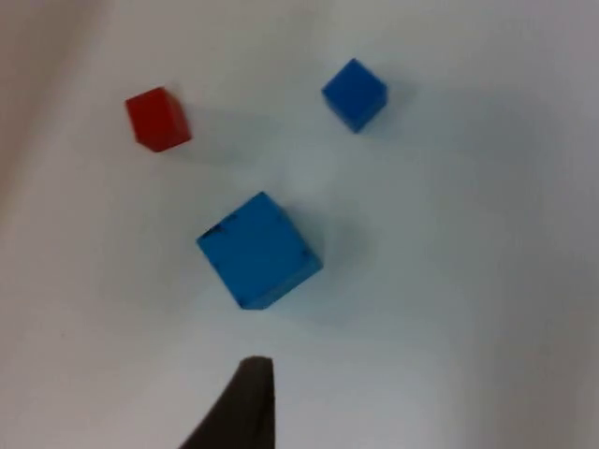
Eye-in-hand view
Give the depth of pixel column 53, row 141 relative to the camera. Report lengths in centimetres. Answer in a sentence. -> The depth of pixel column 53, row 141 is 40.8 cm.
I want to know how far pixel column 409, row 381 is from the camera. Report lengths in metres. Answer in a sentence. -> Relative to the camera, pixel column 409, row 381 sits at a depth of 0.340 m.
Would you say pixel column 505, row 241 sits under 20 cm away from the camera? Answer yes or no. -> No.
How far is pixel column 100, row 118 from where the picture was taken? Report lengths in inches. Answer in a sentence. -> Seen from the camera, pixel column 100, row 118 lies at a depth of 15.9 in.
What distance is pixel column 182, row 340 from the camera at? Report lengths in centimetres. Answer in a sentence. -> From where the picture was taken, pixel column 182, row 340 is about 37.0 cm away.
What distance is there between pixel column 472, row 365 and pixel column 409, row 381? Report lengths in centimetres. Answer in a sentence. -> From pixel column 472, row 365 to pixel column 409, row 381 it is 3.7 cm.
